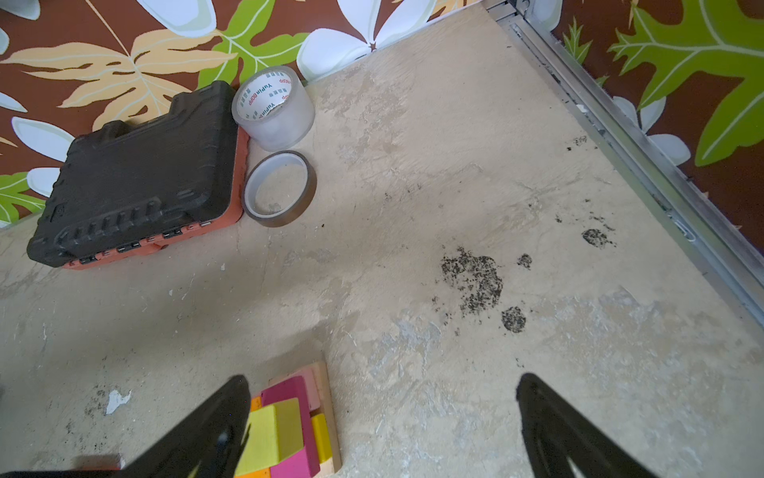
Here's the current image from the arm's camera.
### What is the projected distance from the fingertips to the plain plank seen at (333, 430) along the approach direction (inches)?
Roughly 2.6 inches

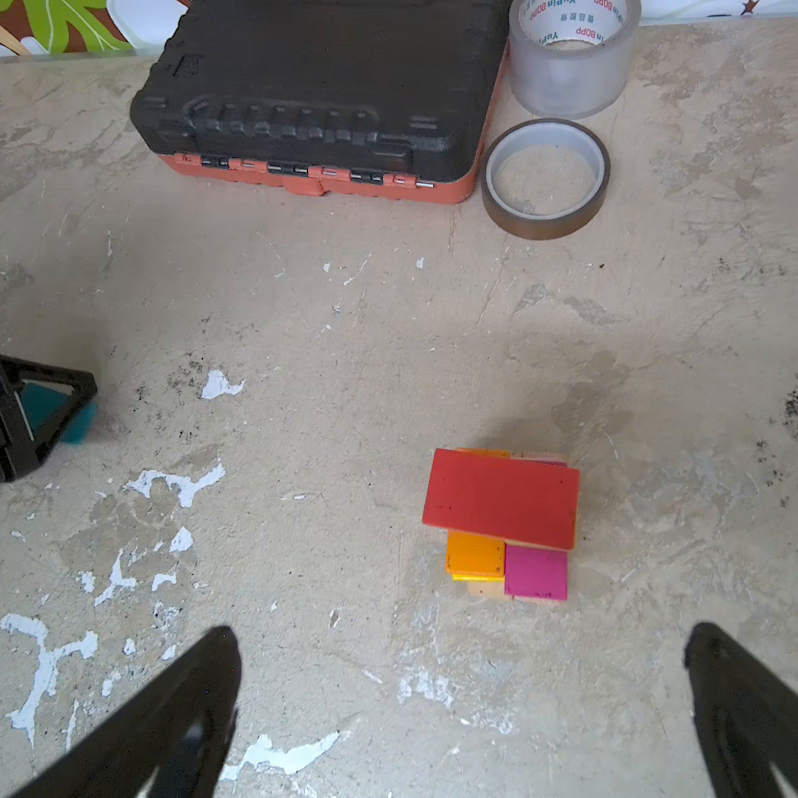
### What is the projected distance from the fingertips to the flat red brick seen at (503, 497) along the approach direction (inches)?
Roughly 3.3 inches

